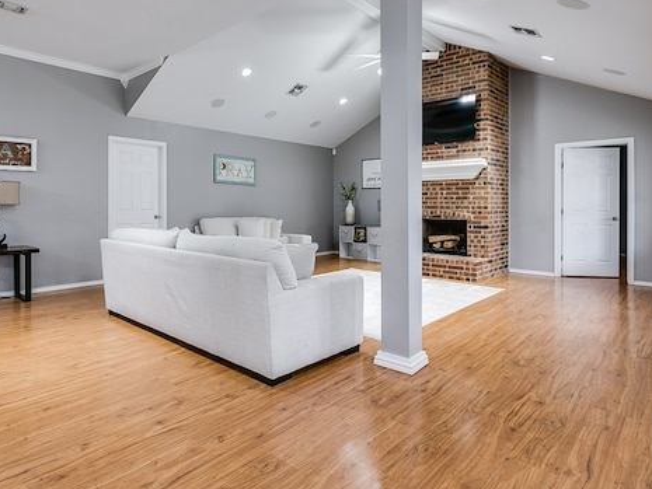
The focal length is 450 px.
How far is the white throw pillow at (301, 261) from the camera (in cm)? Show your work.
Endpoints: (298, 243), (298, 281)
Physical size ≈ 25.4 cm
Size in the image = 281 − 243 = 38 px
Depth = focal length × physical size ÷ size in the image = 450 × 25.4 ÷ 38 = 300.8 cm
